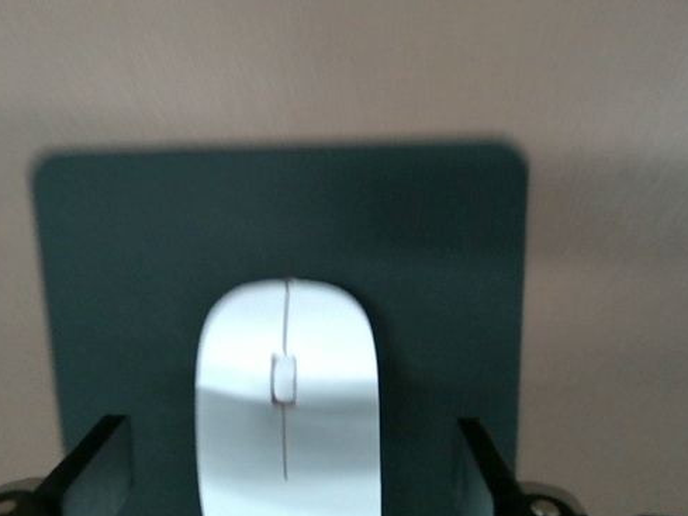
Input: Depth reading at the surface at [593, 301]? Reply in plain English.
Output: Looks like 18 centimetres.
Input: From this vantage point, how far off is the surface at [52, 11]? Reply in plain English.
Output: Approximately 17 centimetres.
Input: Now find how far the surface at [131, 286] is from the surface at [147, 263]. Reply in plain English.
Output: About 1 centimetre.
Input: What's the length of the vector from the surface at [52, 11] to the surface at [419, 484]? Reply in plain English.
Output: I get 20 centimetres.
